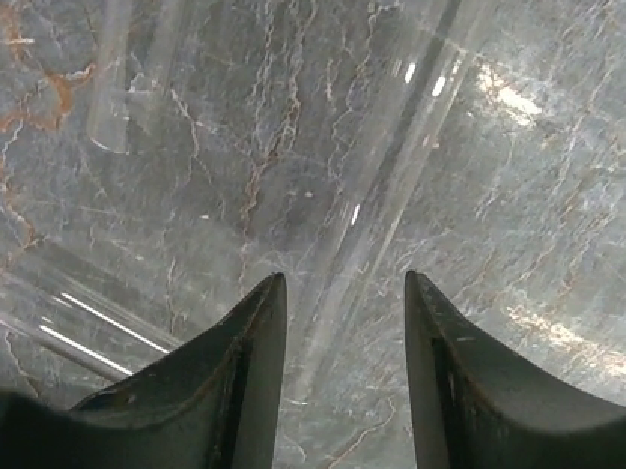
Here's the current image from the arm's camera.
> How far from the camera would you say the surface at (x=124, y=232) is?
Approximately 6.5 inches
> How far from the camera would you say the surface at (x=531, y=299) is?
Approximately 6.5 inches
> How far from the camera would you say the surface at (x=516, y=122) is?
Approximately 5.1 inches
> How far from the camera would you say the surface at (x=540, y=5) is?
Approximately 4.4 inches
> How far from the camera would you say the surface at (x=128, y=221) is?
Approximately 6.4 inches
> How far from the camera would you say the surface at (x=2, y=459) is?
Approximately 1.4 inches
